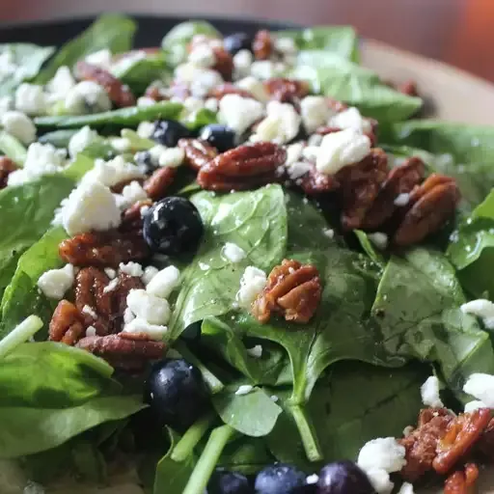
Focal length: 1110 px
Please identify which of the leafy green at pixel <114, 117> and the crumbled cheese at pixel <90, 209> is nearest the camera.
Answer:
The crumbled cheese.
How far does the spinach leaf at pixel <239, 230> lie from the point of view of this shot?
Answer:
0.263 m.
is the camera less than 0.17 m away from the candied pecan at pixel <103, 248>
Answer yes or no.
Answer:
No.
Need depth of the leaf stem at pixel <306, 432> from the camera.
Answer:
0.232 m.
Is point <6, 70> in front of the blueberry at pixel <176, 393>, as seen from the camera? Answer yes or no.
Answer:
No.
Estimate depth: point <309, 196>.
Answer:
0.279 m.
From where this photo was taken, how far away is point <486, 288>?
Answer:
0.275 m.
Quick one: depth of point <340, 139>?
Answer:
0.276 m.
